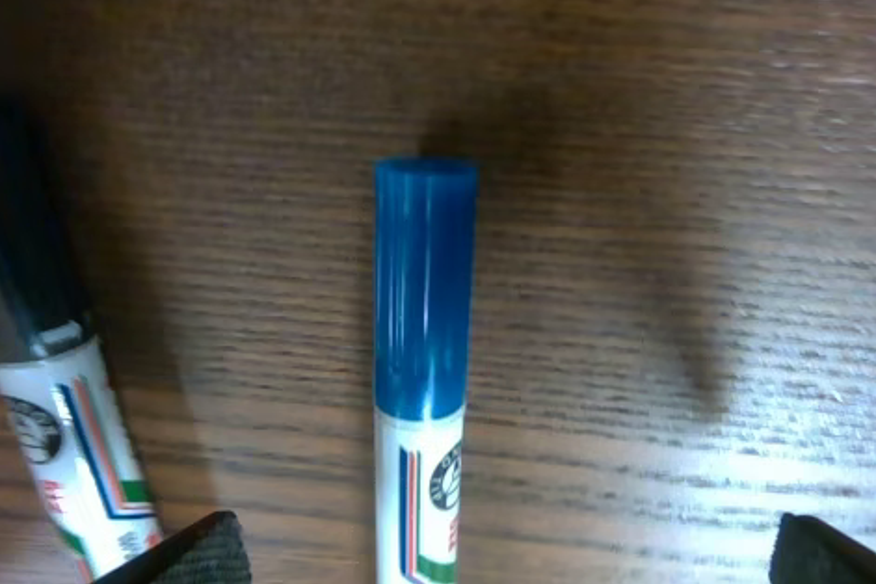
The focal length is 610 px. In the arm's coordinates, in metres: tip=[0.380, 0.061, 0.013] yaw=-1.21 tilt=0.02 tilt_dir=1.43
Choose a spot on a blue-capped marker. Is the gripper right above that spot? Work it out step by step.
Blue-capped marker: pixel (423, 185)
Where the gripper would land: (517, 453)
Offset right in the picture ≈ -0.013 m
Offset up in the picture ≈ 0.054 m
Picture right, in the arm's axes = (cos(yaw), sin(yaw)) = (cos(-1.21), sin(-1.21)) = (0.353, -0.936)
Picture up, in the arm's axes = (-sin(yaw), cos(yaw)) = (0.936, 0.353)
Move = offset right × picture right + offset up × picture up = -0.013 × (0.353, -0.936) + 0.054 × (0.936, 0.353) = (0.046, 0.031) m
Goal = tip + move = (0.380, 0.061) + (0.046, 0.031) = (0.426, 0.092) m
Length of the move = √(0.046² + 0.031²) = 0.055 m
Lined up (within 0.02 m)? 0.055 ≥ 0.02, so no
